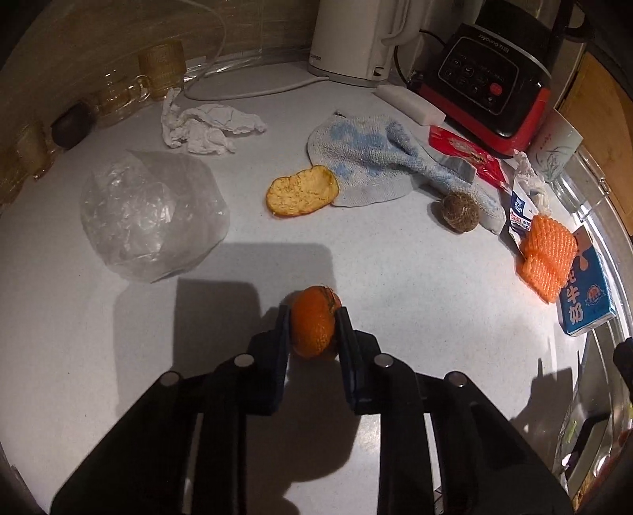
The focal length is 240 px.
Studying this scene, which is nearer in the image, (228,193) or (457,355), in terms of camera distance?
(457,355)

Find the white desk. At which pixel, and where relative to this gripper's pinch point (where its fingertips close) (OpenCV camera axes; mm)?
[415, 285], offset (69, -17, 20)

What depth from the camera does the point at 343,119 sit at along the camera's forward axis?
24.1cm

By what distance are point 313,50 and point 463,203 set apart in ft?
1.182

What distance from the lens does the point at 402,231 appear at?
173 millimetres

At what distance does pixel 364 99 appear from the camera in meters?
0.295

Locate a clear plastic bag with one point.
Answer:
[150,214]

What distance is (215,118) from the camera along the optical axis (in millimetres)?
199

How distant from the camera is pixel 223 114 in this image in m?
0.203

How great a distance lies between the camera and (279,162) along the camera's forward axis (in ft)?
0.645

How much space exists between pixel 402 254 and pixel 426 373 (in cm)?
8.2

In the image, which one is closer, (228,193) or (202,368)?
(202,368)

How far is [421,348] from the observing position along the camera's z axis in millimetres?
129

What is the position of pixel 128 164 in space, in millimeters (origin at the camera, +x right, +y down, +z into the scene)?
(-141, -72, 138)

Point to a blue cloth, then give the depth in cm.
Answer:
[372,162], 19.1 cm

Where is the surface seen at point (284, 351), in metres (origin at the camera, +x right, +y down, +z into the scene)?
(-0.011, 0.037, 0.093)

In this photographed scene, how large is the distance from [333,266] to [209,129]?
0.177 m

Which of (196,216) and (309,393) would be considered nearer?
(309,393)

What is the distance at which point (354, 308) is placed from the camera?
0.139 m

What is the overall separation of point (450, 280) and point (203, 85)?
42.1 cm
